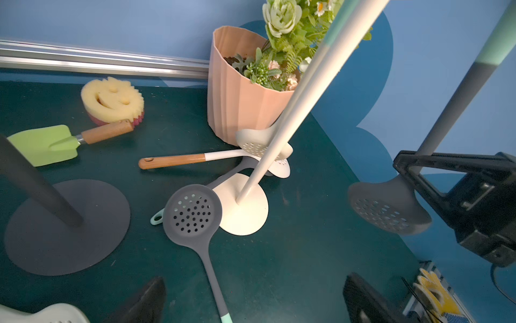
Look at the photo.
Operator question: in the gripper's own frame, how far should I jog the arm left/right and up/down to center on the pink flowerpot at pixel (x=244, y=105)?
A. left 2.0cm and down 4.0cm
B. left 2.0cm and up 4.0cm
B. left 2.0cm and up 4.0cm
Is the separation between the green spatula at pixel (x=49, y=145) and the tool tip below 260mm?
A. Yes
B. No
B. No
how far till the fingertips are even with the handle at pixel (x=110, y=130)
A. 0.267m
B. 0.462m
A. 0.267m
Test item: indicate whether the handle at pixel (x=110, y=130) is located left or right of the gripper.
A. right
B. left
B. left
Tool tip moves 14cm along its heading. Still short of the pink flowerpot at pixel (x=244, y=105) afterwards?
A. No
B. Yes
B. Yes
